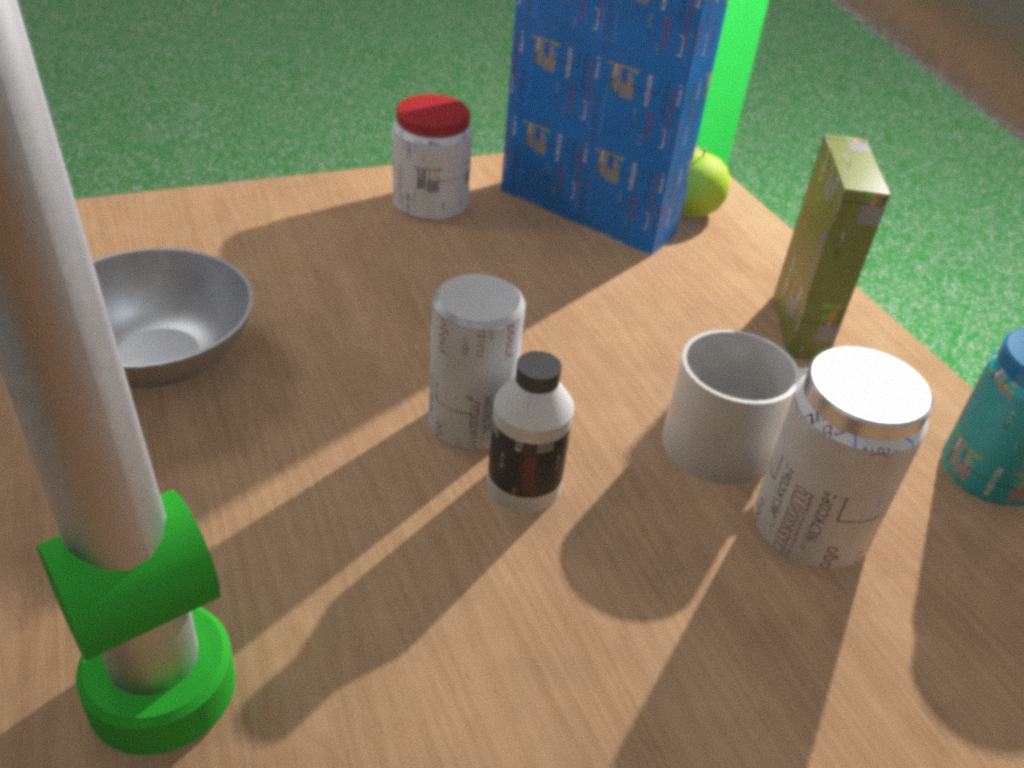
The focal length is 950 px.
Relative to the camera, the point at [250, 195] sits at a depth of 39 inches.
The segment joining the can near [471, 355] and the bowl near [172, 311] has a length of 12 inches.
From the camera's viewpoint, the farther of the bowl near [172, 311] and the can near [471, 355] is the bowl.
The point at [846, 547] has a depth from the camera of 25 inches.
The camera sees the point at [510, 429] at a depth of 25 inches.
From the mug near [724, 423] to the jar near [841, 456] it is 4 inches.
Of the mug near [724, 423] and the jar near [841, 456], the camera is closer to the jar.
The z-distance from the camera to the point at [805, 287] is 32 inches.
